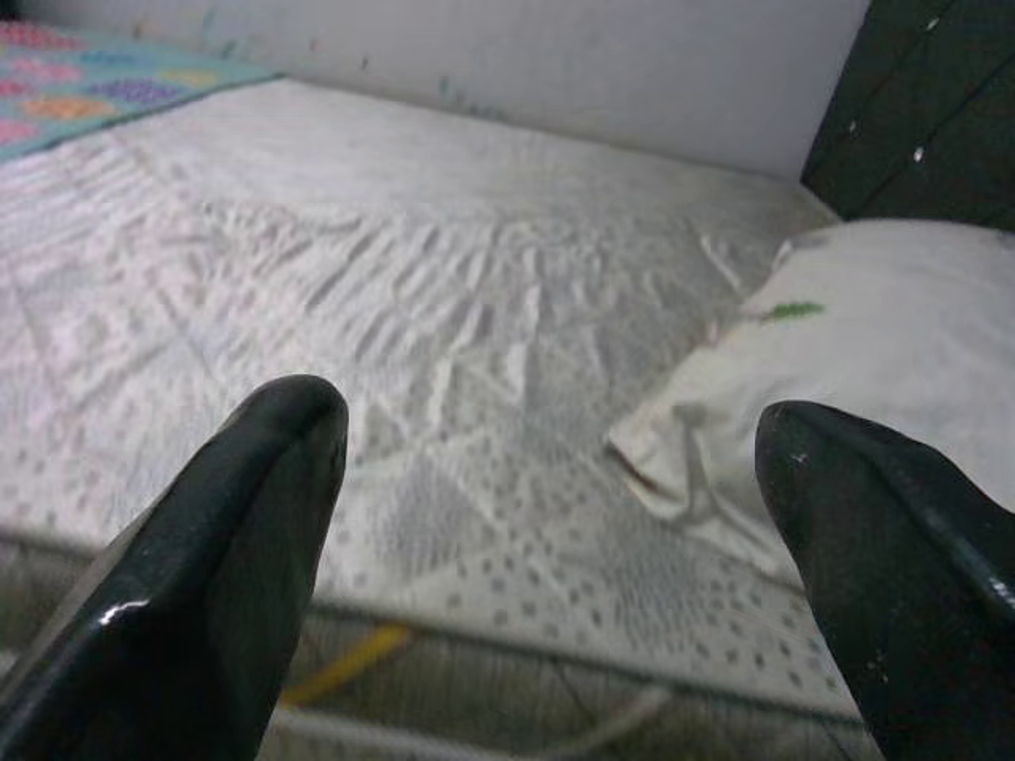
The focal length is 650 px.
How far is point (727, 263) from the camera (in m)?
0.93
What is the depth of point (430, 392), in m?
0.52
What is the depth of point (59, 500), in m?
0.36
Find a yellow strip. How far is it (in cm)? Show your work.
Pixel: (341, 668)
Edge pixels: (282, 706), (407, 625)
Span in pixels = √((407 - 282)² + (706 - 625)²) = 149 px
Physical span ≈ 8.1 cm
Depth = focal length · physical span / span in pixels = 650 · 8.1 / 149 = 35.3 cm
